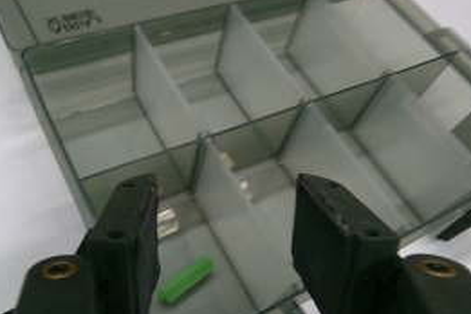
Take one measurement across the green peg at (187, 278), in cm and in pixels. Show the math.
True size ≈ 2.5 cm
Edges: (159, 300), (211, 261)
Apparent size = √((211 − 159)² + (300 − 261)²) = 65 px
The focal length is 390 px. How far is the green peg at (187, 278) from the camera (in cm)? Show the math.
Depth = focal length × true size / apparent size = 390 × 2.5 / 65 = 15.0 cm
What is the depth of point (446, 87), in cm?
20.3
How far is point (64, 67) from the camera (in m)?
0.164
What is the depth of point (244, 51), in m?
0.185
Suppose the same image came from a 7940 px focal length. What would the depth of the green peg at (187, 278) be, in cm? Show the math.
Depth = focal length × true size / apparent size = 7940 × 2.5 / 65 = 305.4 cm
